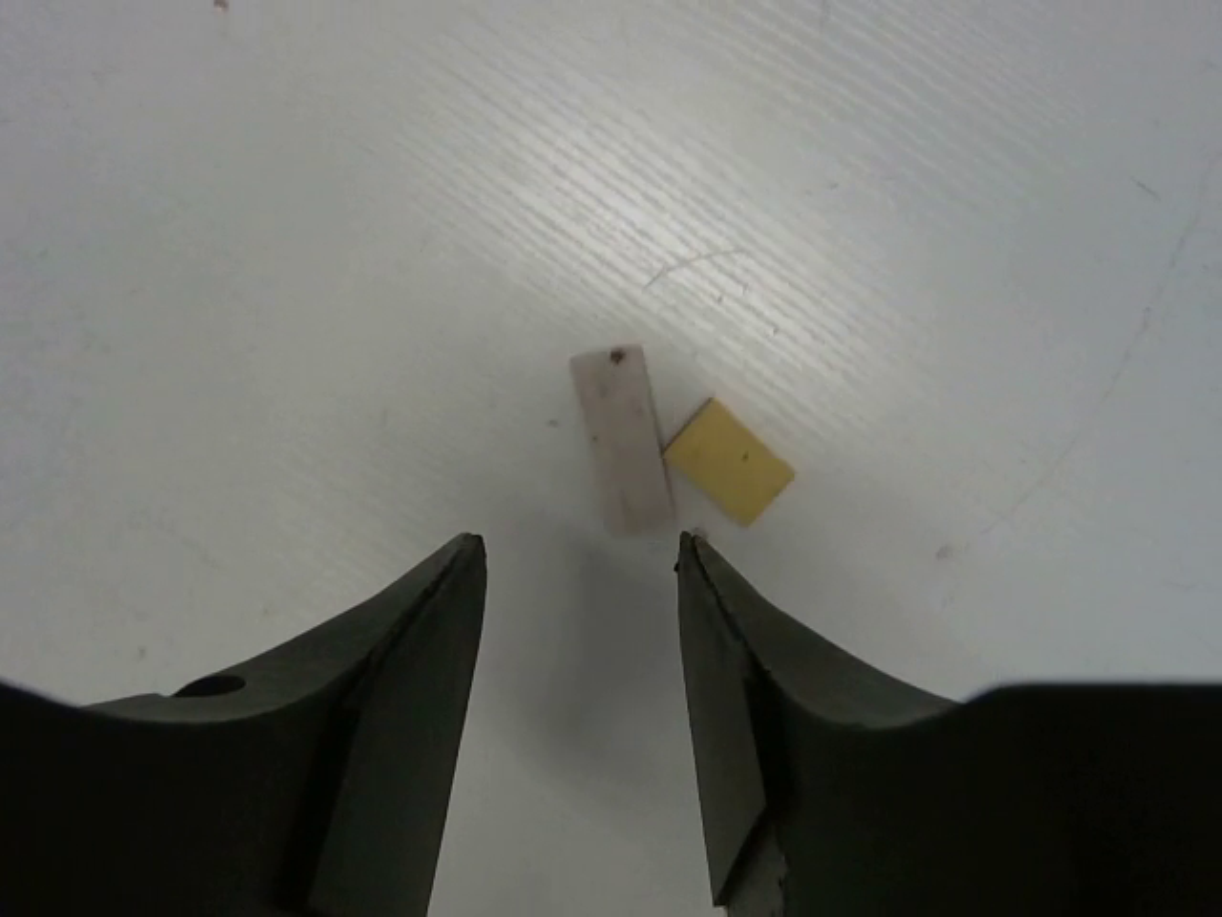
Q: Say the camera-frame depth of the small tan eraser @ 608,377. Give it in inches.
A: 8.3
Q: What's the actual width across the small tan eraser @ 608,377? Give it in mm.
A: 20
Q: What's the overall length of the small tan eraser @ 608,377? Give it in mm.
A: 55
